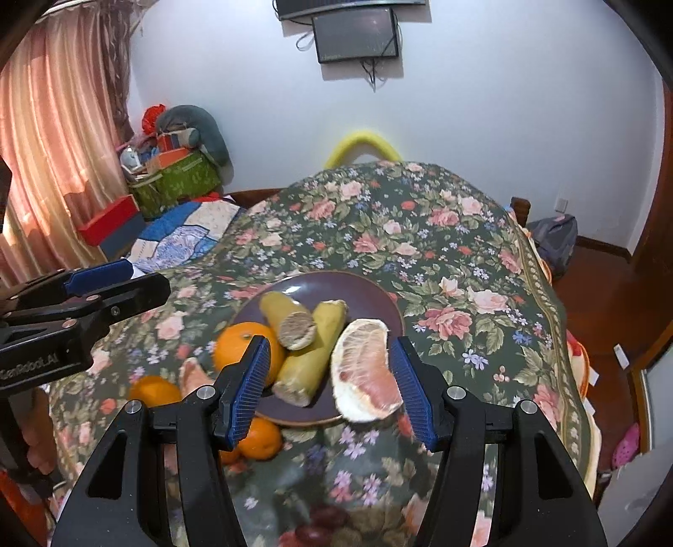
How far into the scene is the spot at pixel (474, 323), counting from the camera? Approximately 0.253 m.
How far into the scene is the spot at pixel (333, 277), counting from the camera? Approximately 0.321 m.
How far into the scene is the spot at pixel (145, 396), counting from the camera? Approximately 0.176 m.
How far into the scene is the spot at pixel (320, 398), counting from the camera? Approximately 0.216 m.
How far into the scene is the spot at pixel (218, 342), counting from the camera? Approximately 0.220 m.
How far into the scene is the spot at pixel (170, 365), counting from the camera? Approximately 0.259 m.
